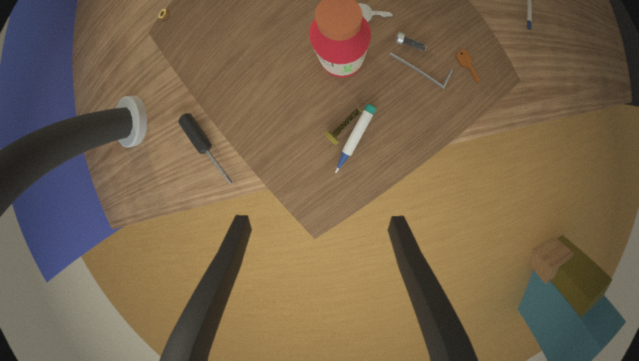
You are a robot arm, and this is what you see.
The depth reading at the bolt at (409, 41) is 19.7 centimetres.
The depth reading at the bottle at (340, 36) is 11.7 centimetres.
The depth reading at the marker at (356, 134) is 23.6 centimetres.
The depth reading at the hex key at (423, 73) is 21.2 centimetres.
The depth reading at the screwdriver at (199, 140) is 25.1 centimetres.
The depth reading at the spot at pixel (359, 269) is 113.7 centimetres.
